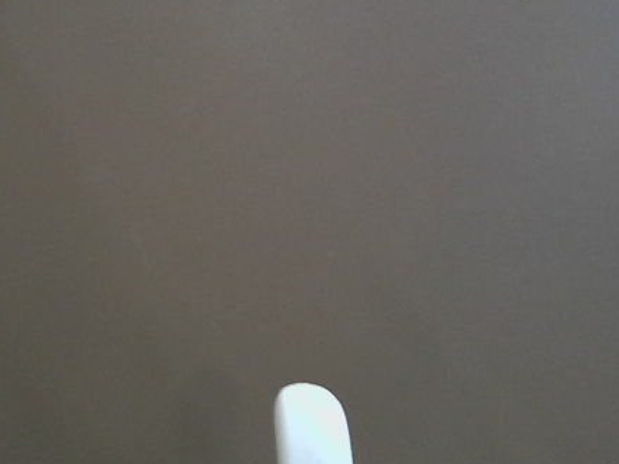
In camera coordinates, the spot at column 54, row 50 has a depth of 26 centimeters.
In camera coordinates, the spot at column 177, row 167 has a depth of 25 centimeters.
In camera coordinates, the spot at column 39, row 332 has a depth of 23 centimeters.
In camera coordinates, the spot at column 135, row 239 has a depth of 24 centimeters.
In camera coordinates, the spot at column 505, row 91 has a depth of 25 centimeters.
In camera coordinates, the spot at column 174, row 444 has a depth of 22 centimeters.
